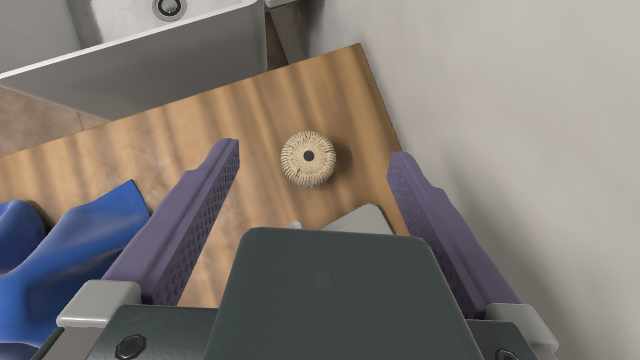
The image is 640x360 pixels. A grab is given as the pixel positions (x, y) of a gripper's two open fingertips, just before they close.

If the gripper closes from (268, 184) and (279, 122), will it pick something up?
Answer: No

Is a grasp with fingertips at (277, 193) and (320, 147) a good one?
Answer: No

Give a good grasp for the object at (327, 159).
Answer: [[275, 154], [339, 166]]

